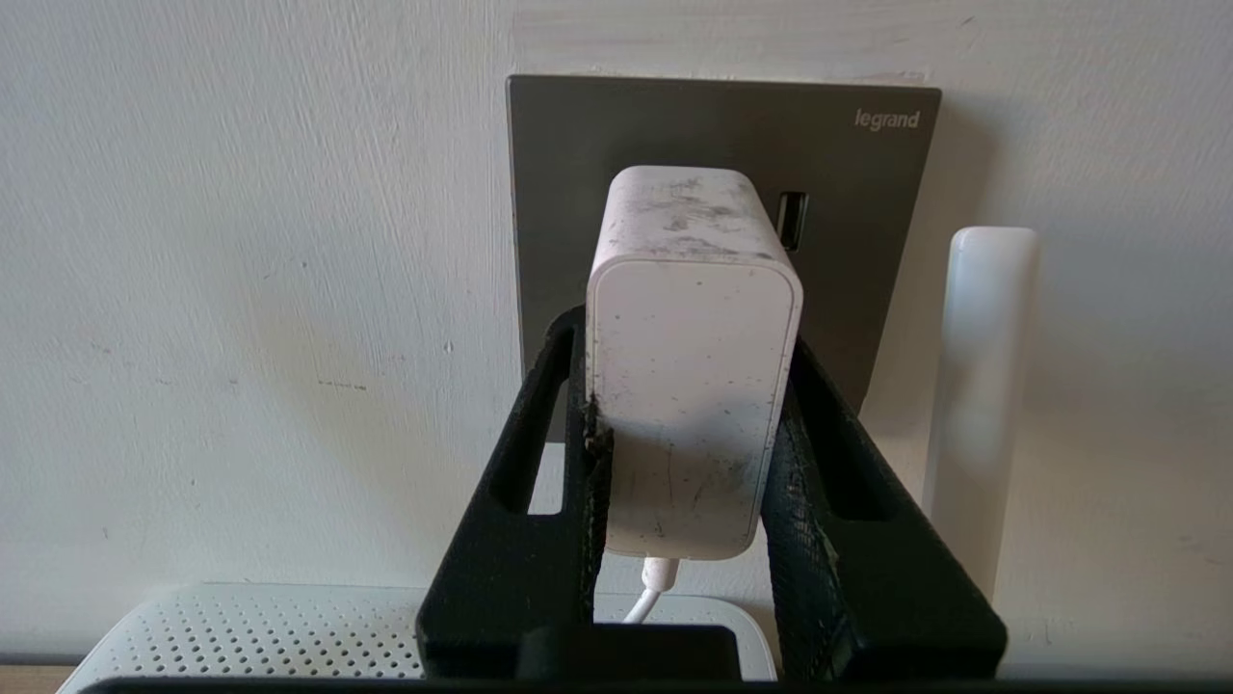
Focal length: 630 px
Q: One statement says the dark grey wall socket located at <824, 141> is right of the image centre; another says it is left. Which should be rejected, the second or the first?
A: The second
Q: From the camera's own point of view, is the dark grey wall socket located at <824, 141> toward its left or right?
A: Right
